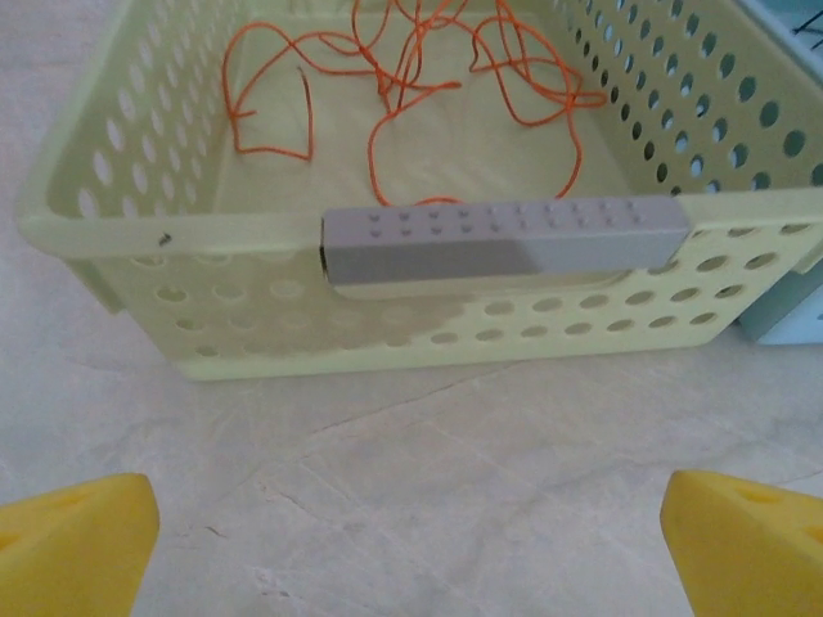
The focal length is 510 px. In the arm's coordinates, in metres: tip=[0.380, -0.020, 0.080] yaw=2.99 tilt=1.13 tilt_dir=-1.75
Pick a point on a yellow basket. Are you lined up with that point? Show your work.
Yellow basket: pixel (189, 237)
Going straight down, the gripper lands at: (396, 573)
Error right in the picture ≈ -0.045 m
Error up in the picture ≈ 0.046 m
Picture right, in the arm's axes = (cos(yaw), sin(yaw)) = (cos(2.99), sin(2.99)) = (-0.989, 0.151)
Picture up, in the arm's axes = (-sin(yaw), cos(yaw)) = (-0.151, -0.989)
Move = error right * picture right + error up * picture up = -0.045 * (-0.989, 0.151) + 0.046 * (-0.151, -0.989) = (0.038, -0.052) m
Goal = tip + move = (0.380, -0.020) + (0.038, -0.052) = (0.418, -0.072) m
Distance to move = sqrt(0.038^2 + (-0.052)^2) = 0.064 m
Lined up (within 0.02 m)? 0.064 >= 0.02, so no
